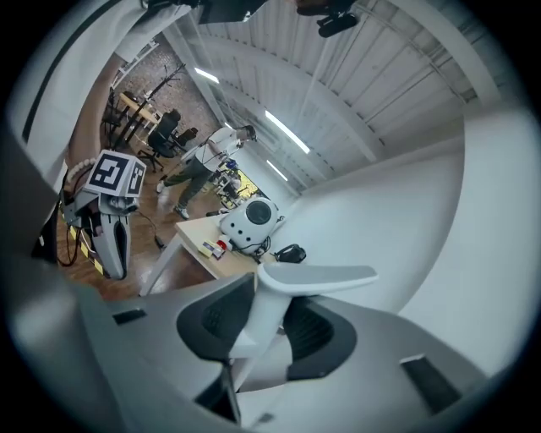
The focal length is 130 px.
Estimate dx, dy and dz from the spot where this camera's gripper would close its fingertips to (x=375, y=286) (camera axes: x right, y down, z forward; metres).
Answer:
(0.620, 0.373, 0.443)

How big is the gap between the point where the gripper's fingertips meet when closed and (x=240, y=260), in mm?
751

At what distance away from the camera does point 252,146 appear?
16.789 ft

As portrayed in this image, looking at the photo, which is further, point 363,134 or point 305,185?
point 305,185

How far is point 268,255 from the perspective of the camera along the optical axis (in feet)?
4.340

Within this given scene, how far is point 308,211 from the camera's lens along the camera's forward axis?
2931mm

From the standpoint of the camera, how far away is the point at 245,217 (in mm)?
846

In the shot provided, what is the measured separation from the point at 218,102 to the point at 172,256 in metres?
6.323

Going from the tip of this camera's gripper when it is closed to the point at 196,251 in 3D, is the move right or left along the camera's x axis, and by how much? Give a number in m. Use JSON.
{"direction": "left", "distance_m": 0.350}

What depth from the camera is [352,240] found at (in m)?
1.043

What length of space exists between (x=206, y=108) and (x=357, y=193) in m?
6.463

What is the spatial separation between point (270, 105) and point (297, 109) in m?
0.977

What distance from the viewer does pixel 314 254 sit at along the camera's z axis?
138.4 cm

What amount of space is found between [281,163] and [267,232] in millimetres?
4664

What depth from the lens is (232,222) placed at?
83.4 cm

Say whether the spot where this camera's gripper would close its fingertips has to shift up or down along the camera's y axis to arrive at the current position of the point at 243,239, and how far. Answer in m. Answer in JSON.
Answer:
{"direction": "down", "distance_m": 0.124}

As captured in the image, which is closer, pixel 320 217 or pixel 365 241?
pixel 365 241

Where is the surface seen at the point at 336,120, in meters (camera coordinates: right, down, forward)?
(0.967, -1.351, 1.496)

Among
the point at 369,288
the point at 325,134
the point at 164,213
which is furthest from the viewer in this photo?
the point at 325,134

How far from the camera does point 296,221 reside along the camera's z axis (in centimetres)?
305.4

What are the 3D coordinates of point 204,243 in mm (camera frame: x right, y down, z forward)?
(-326, 153, 590)

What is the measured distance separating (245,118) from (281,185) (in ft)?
9.801

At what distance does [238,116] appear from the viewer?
416.5 centimetres

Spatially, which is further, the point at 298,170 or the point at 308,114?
the point at 298,170

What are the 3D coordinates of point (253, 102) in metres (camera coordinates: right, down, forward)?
(-0.491, -3.231, 3.030)

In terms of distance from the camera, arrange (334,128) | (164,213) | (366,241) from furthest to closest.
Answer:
(334,128) → (164,213) → (366,241)

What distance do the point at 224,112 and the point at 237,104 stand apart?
135.3cm
